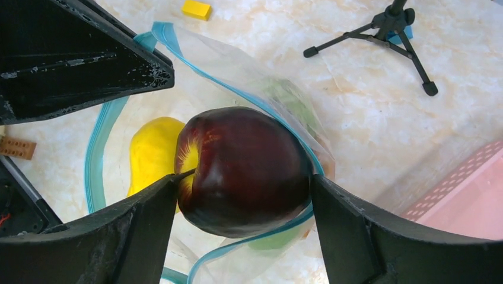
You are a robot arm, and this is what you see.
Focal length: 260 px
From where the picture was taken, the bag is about 14 inches away.
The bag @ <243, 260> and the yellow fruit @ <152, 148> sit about 10 inches from each other.
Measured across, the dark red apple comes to 3 inches.
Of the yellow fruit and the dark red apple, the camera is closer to the dark red apple.
